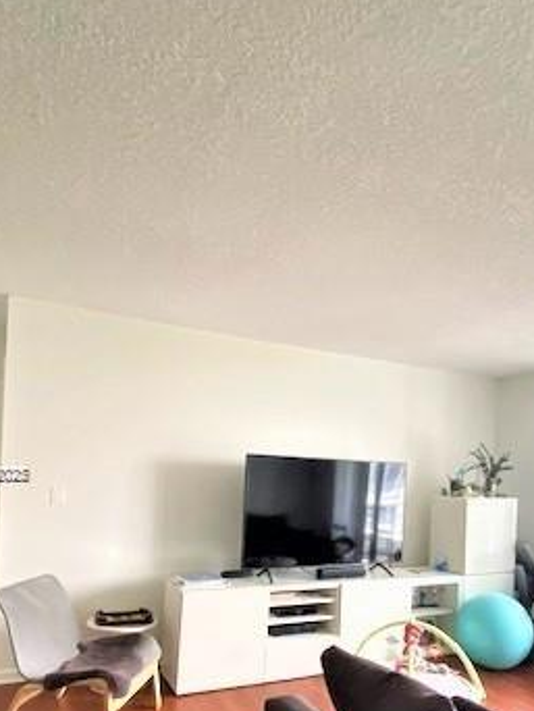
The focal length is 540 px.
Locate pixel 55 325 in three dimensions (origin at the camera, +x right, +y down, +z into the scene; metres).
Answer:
(-1.34, -0.13, 3.60)

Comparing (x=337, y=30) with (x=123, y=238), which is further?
(x=123, y=238)

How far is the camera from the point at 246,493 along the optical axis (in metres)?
3.58

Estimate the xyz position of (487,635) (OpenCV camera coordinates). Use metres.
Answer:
(1.59, 2.02, 3.48)

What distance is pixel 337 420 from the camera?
442 centimetres

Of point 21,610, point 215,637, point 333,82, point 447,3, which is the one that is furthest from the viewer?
point 215,637

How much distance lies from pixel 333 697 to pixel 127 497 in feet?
7.64

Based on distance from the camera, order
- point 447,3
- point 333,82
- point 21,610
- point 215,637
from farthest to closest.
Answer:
point 215,637, point 21,610, point 333,82, point 447,3

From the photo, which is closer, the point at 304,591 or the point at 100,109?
the point at 100,109

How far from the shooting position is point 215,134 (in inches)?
69.5

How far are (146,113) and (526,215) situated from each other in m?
1.36

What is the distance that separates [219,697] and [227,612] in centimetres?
51

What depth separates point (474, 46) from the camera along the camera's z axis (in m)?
1.39

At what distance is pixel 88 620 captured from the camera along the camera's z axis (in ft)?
10.7

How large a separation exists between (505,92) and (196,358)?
9.13 feet

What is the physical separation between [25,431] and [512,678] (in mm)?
3759

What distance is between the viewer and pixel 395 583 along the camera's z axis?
3.74 metres

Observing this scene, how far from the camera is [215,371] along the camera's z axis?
4.02 meters

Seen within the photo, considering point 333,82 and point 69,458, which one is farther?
point 69,458

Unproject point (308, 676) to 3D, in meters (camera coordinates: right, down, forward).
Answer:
(0.29, 2.23, 3.33)

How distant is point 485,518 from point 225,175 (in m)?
3.48

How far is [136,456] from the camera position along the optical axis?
366 centimetres

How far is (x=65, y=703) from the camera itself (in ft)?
9.24
